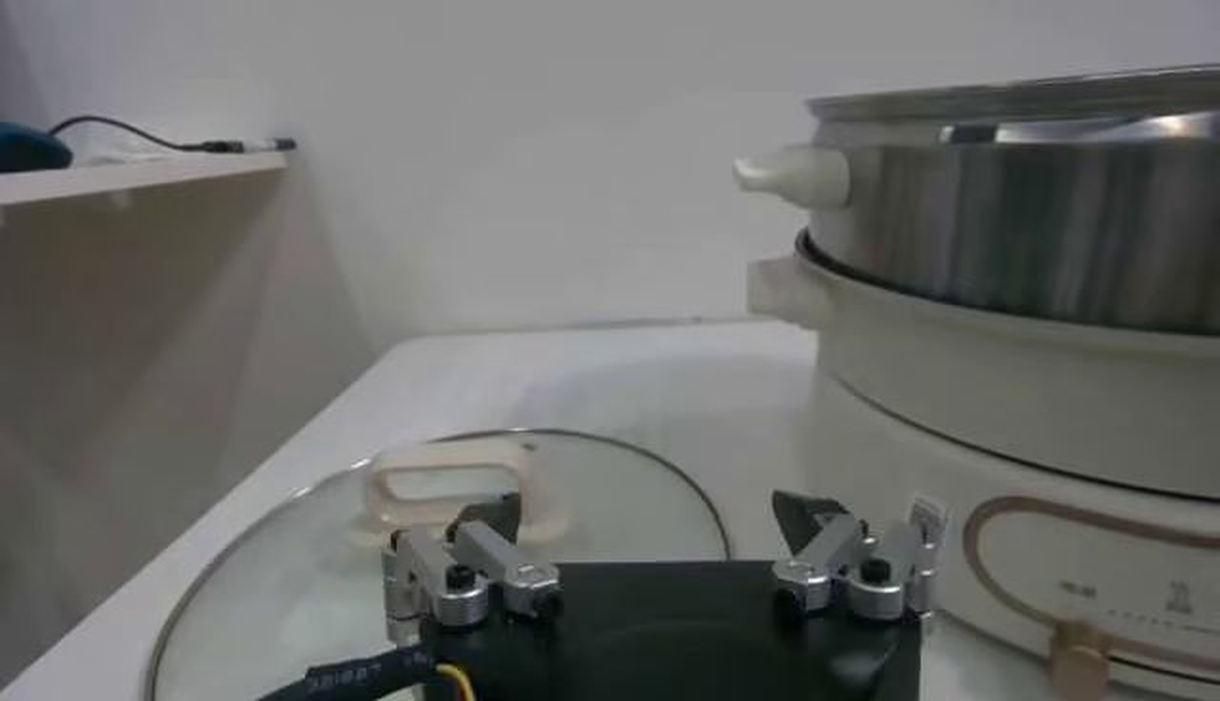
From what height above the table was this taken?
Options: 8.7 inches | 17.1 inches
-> 8.7 inches
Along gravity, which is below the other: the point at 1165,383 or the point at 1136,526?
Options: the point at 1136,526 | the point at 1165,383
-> the point at 1136,526
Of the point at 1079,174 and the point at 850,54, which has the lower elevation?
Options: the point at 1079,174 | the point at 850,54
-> the point at 1079,174
